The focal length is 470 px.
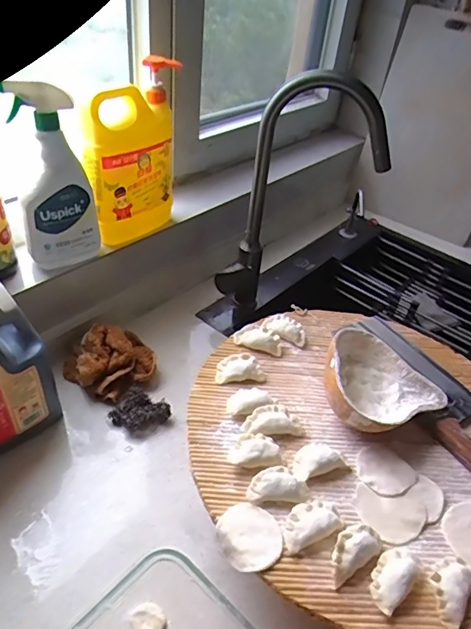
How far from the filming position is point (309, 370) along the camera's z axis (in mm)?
608

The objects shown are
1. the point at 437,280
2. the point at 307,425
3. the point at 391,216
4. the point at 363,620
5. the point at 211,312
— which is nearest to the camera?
the point at 363,620

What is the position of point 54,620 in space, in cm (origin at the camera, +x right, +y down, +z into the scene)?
(-18.5, 31.3, 47.9)

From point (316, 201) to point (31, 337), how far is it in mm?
901

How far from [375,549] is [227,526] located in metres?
0.135

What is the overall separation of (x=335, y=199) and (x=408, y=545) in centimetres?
98.1

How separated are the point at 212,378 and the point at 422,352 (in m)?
0.293

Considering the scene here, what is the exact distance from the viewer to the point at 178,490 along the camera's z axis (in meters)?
0.593

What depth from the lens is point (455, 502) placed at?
1.593 feet

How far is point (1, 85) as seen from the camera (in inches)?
21.99

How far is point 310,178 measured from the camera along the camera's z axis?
123.7 cm

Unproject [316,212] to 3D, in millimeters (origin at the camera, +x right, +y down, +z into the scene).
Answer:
(227, -284, 1305)

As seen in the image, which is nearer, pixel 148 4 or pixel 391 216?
pixel 148 4

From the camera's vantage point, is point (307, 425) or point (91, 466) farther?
point (91, 466)

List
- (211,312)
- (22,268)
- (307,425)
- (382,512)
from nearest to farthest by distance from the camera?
(382,512) → (307,425) → (22,268) → (211,312)

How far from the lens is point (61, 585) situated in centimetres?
49.9

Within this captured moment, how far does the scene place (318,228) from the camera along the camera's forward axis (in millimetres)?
1324

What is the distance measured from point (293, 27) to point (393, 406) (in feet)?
3.709

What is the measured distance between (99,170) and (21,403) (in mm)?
335

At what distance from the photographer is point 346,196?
1286 mm

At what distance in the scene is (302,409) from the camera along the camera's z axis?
0.559 m

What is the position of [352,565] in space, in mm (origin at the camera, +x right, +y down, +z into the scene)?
(102, 218, 407)

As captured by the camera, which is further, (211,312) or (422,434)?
(211,312)
